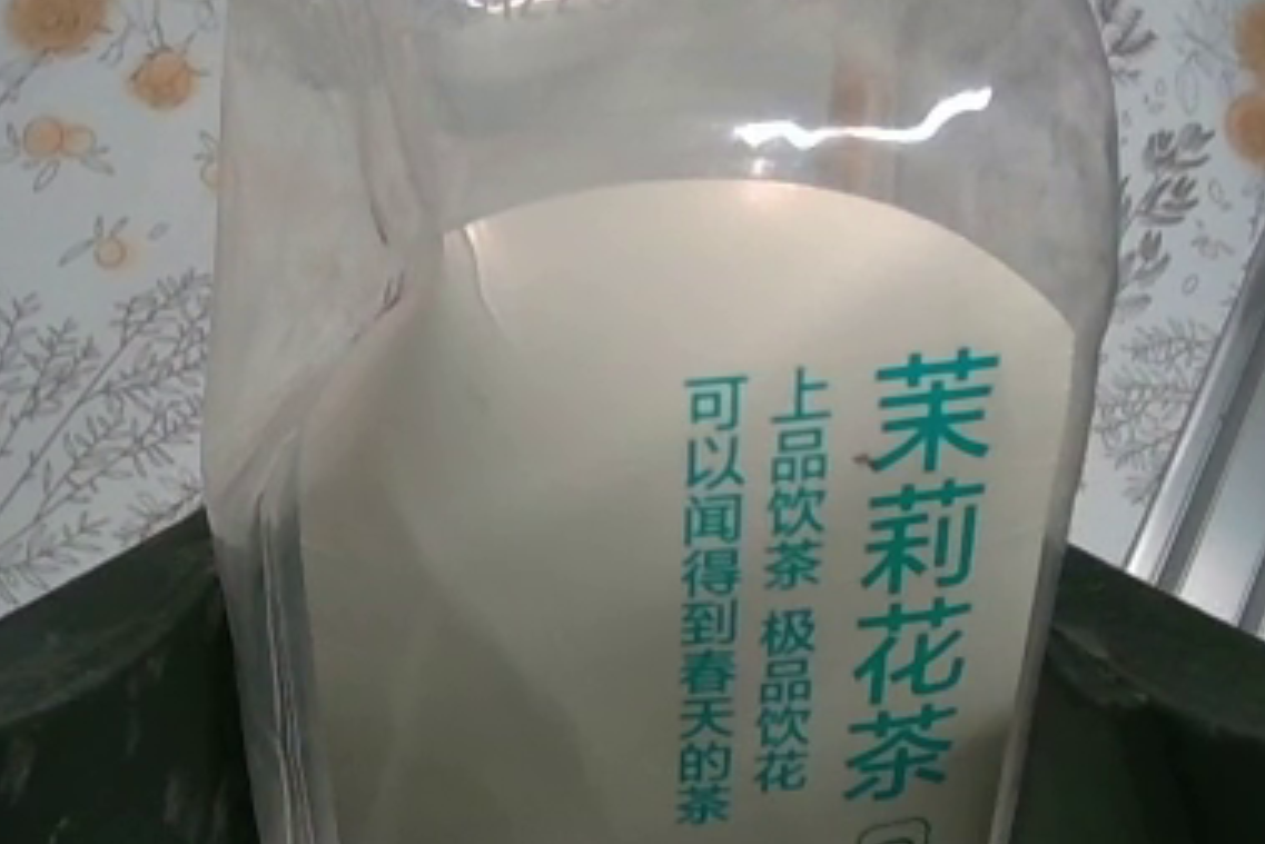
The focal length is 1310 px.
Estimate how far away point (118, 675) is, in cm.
7.4
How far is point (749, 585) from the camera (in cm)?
7.1
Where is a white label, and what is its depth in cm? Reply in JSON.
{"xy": [675, 498], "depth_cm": 6.8}
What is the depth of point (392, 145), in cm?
7.0
